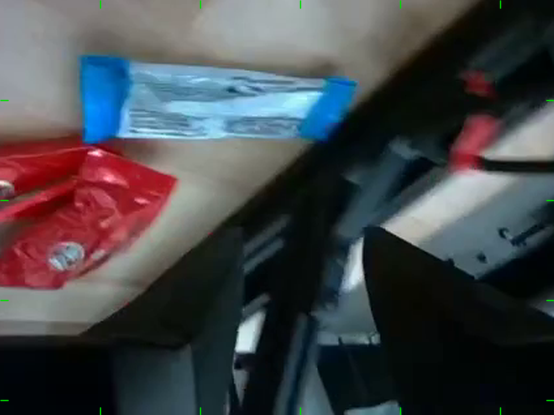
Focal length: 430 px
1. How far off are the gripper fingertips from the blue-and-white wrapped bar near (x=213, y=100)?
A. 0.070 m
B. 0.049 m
A. 0.070 m
